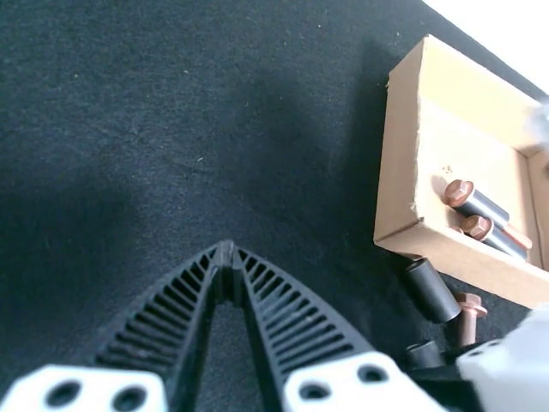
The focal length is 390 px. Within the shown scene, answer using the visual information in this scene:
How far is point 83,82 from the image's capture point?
0.689 feet

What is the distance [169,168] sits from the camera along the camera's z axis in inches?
8.07

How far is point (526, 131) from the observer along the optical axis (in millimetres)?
316

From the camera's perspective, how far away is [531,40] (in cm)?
36.3

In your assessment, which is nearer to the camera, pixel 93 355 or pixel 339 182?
pixel 93 355

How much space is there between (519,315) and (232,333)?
0.654 ft

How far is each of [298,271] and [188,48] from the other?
0.514ft

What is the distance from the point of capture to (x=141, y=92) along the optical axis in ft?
0.724

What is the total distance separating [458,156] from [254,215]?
7.19 inches

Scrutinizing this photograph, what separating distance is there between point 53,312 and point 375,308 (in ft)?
0.509

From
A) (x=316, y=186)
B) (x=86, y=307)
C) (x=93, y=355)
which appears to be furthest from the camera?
(x=316, y=186)

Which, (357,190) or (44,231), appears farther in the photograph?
(357,190)

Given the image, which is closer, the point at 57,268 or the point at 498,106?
the point at 57,268

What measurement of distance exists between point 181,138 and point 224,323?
102 millimetres

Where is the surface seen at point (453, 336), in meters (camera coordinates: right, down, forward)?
(0.107, 0.079, 0.225)

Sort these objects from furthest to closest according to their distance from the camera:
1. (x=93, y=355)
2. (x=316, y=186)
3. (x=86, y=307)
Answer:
(x=316, y=186) → (x=86, y=307) → (x=93, y=355)

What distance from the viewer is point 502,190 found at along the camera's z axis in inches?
11.84

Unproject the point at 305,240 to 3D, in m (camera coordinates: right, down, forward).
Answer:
(0.021, 0.023, 0.213)

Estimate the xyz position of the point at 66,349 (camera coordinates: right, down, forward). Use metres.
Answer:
(-0.077, 0.058, 0.151)

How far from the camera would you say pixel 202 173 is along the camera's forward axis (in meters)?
0.210

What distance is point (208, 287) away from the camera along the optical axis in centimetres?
11.1

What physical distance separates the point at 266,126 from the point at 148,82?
0.073 m

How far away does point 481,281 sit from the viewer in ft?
0.802
